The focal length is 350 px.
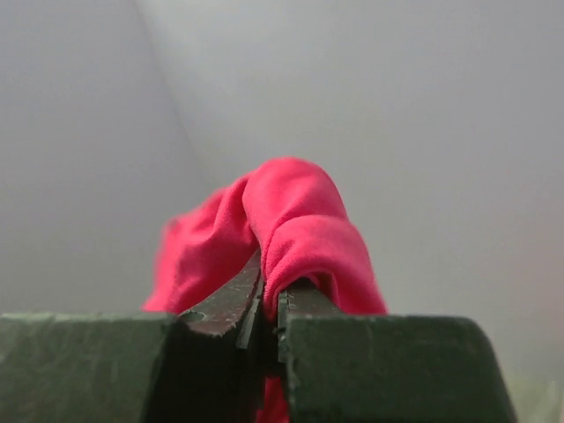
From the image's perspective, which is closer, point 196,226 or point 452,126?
point 196,226

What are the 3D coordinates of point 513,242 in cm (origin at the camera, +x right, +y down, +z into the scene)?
(34.8, 5.1, 53.3)

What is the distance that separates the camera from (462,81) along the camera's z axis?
0.450 metres

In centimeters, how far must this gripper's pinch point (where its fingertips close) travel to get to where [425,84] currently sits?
42.8

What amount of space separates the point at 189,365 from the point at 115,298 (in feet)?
2.900

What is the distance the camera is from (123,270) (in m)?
0.812

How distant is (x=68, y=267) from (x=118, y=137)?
29.4 cm

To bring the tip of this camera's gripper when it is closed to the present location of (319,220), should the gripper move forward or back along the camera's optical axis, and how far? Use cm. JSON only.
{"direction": "back", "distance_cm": 3.0}

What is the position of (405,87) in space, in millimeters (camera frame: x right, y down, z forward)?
(168, -176, 496)

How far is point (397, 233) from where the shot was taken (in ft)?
2.142

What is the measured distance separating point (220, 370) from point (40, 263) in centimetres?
78.5

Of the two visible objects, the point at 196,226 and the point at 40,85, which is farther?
the point at 40,85

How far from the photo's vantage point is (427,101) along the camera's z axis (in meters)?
0.489

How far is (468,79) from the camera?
445 mm

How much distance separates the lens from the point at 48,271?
2.245ft

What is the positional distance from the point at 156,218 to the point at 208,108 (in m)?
0.307

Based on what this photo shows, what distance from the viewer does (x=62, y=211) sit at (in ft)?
2.258

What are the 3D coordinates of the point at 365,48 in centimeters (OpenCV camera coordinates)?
(11.0, -23.2, 49.7)

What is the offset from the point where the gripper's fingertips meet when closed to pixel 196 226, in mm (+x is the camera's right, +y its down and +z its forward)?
(-39, -11, 16)

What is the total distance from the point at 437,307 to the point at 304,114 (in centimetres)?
46.6

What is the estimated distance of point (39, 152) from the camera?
64.2 cm

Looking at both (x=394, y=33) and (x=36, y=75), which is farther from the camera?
(x=36, y=75)

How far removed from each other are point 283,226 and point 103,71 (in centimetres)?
76.6

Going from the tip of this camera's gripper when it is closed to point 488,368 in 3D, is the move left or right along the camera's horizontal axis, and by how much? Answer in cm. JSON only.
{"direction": "right", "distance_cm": 2.4}

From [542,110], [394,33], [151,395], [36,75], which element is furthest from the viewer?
[36,75]

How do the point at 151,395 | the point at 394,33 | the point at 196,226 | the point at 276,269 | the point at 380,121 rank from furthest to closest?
the point at 380,121
the point at 394,33
the point at 196,226
the point at 276,269
the point at 151,395

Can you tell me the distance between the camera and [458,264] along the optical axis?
2.010 feet
